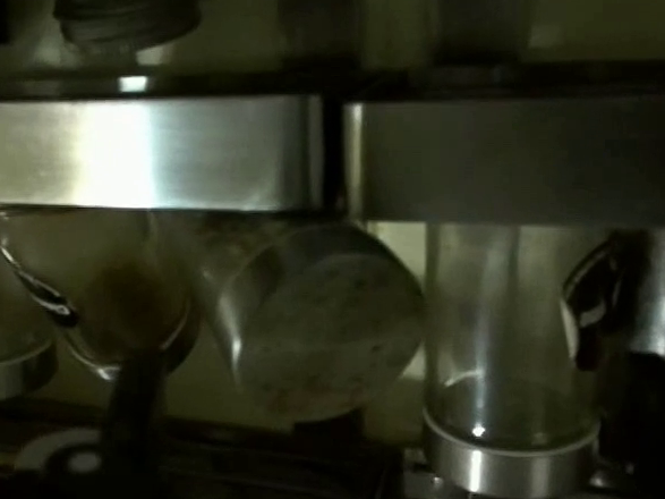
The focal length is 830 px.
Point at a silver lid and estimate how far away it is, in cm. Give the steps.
Pixel: (501, 473)
Edges: (425, 452), (592, 466)
Apparent size = sqrt((592 - 425)^2 + (466 - 452)^2) = 168 px
Real size: about 4.0 cm
Distance from the camera = focal length * real size / apparent size = 830 * 4.0 / 168 = 19.8 cm
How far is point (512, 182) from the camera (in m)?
0.161
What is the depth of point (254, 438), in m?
0.297
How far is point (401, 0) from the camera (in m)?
0.235
